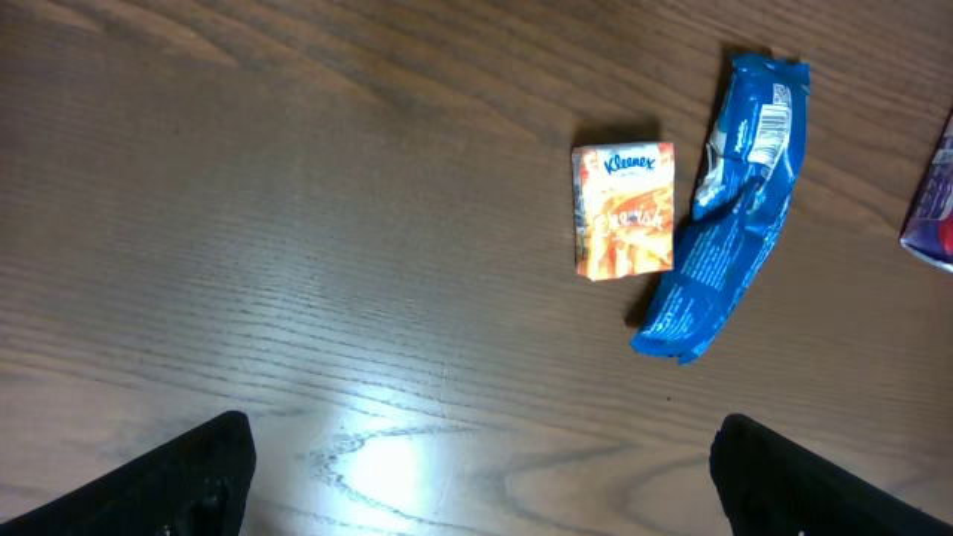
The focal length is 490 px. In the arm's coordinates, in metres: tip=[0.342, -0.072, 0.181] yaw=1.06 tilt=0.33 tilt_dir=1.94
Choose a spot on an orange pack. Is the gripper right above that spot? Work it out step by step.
Orange pack: at (623, 173)
Where the gripper would land: (407, 261)
Error right in the image: about 0.113 m
Error up in the image: about 0.052 m
Image right, in the arm's axes = (cos(yaw), sin(yaw)) = (cos(1.06), sin(1.06)) = (0.489, 0.872)
Image up, in the arm's axes = (-sin(yaw), cos(yaw)) = (-0.872, 0.489)
Move = error right * image right + error up * image up = 0.113 * (0.489, 0.872) + 0.052 * (-0.872, 0.489) = (0.010, 0.124) m
Target = tip + move = (0.342, -0.072) + (0.010, 0.124) = (0.352, 0.052) m
Distance to move = sqrt(0.010^2 + 0.124^2) = 0.124 m
Lined up (within 0.02 m)? 0.124 >= 0.02, so no
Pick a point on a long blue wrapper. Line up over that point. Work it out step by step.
Long blue wrapper: at (755, 142)
Where the gripper would land: (407, 261)
Error right in the image: about 0.192 m
Error up in the image: about 0.071 m
Image right, in the arm's axes = (cos(yaw), sin(yaw)) = (cos(1.06), sin(1.06)) = (0.489, 0.872)
Image up, in the arm's axes = (-sin(yaw), cos(yaw)) = (-0.872, 0.489)
Move = error right * image right + error up * image up = 0.192 * (0.489, 0.872) + 0.071 * (-0.872, 0.489) = (0.032, 0.202) m
Target = tip + move = (0.342, -0.072) + (0.032, 0.202) = (0.374, 0.130) m
Distance to move = sqrt(0.032^2 + 0.202^2) = 0.205 m
Lined up already (within 0.02 m)? 0.205 >= 0.02, so no
